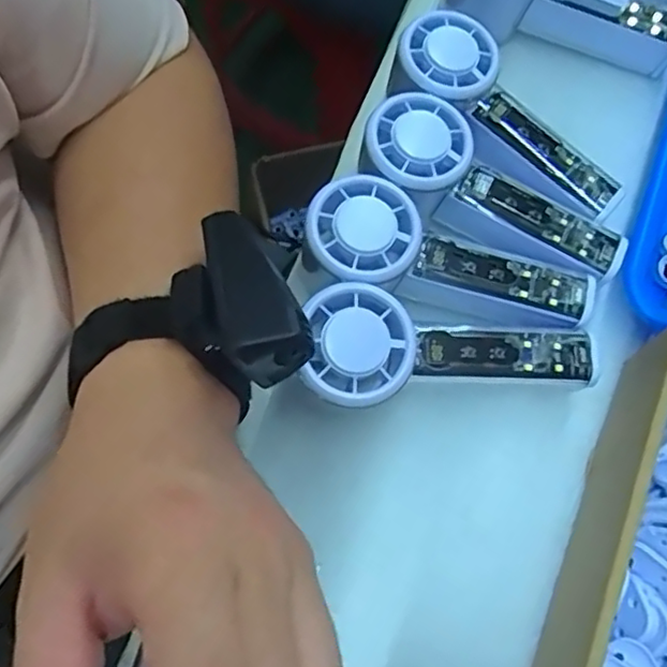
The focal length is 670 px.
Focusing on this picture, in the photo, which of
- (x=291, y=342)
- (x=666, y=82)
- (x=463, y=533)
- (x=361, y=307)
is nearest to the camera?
(x=291, y=342)

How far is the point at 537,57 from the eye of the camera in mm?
436

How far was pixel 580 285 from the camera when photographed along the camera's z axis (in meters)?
0.34

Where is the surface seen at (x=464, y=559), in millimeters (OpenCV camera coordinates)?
(66, 113, 339)

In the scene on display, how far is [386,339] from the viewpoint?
0.31 meters

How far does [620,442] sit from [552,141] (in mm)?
168

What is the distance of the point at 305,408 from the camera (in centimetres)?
35.4

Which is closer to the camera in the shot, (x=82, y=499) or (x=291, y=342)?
(x=82, y=499)

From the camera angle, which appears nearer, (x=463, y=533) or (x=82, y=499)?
(x=82, y=499)

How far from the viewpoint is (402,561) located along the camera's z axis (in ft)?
1.11

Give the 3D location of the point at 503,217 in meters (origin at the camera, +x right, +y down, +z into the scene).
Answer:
(0.091, -0.062, 0.349)

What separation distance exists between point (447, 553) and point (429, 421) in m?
0.07

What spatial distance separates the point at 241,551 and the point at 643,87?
0.41 metres

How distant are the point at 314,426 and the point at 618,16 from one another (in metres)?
0.31

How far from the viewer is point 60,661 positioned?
0.618 feet

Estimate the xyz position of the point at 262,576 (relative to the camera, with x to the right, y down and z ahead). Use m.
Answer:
(-0.019, 0.065, 0.185)

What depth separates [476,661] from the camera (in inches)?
12.78

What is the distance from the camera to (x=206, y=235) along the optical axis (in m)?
0.27

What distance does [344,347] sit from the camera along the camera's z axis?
302mm

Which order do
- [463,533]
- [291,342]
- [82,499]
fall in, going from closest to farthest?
[82,499] < [291,342] < [463,533]

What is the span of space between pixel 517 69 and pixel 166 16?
0.24 meters

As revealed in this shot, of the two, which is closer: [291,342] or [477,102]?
[291,342]

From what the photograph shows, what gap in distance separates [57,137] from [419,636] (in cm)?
29.4
